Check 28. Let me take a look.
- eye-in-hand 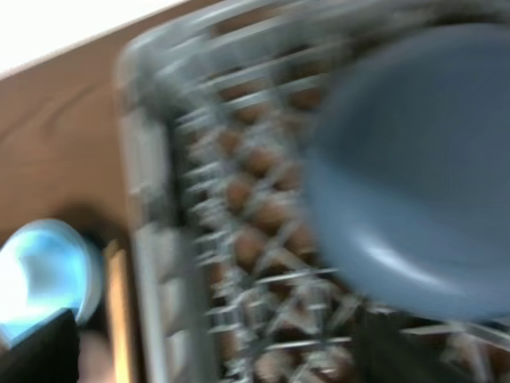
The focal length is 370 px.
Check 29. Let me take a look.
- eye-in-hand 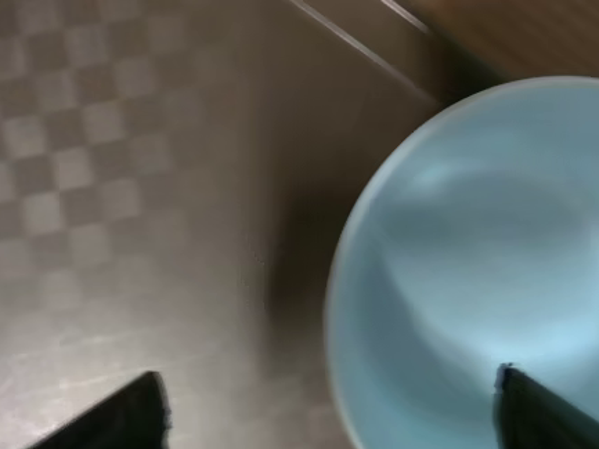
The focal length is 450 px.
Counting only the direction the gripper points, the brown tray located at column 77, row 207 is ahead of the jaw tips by 6.6 centimetres.
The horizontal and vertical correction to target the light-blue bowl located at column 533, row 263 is 7.4 centimetres right and 0.1 centimetres up.
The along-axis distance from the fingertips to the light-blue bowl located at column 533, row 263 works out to 6.8 centimetres.
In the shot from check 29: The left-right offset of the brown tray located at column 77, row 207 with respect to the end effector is 8.0 centimetres left.
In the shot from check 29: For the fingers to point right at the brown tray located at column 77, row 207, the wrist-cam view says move up.
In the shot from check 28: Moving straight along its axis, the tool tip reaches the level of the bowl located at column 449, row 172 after 13.2 centimetres.
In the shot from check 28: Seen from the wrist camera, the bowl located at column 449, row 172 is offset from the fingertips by 14.1 centimetres right.
